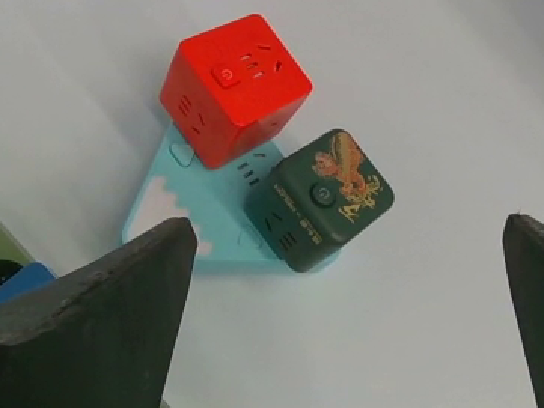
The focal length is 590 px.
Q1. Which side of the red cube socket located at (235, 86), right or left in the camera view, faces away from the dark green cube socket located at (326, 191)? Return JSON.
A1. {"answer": "left"}

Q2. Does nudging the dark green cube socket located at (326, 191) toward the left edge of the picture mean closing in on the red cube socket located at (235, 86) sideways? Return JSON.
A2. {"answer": "yes"}

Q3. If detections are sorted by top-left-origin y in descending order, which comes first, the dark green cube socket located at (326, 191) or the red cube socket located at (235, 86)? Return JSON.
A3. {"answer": "the dark green cube socket"}

